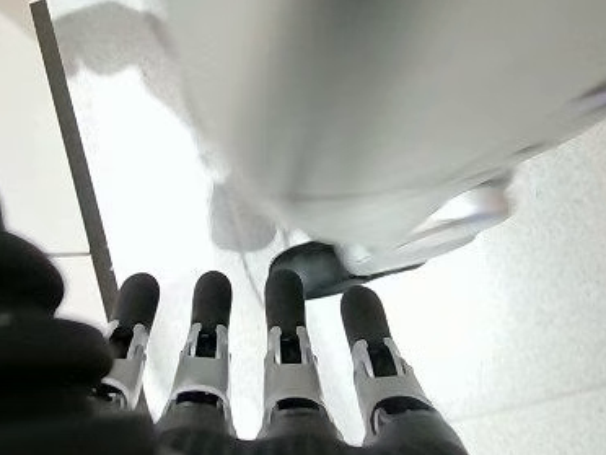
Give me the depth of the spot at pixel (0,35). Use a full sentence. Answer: The spot at pixel (0,35) lies at roughly 48.2 cm from the camera.
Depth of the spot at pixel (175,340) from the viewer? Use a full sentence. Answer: Seen from the camera, the spot at pixel (175,340) lies at a depth of 57.6 cm.
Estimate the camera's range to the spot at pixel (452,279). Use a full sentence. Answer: By my estimate, the spot at pixel (452,279) is 60.2 cm from the camera.
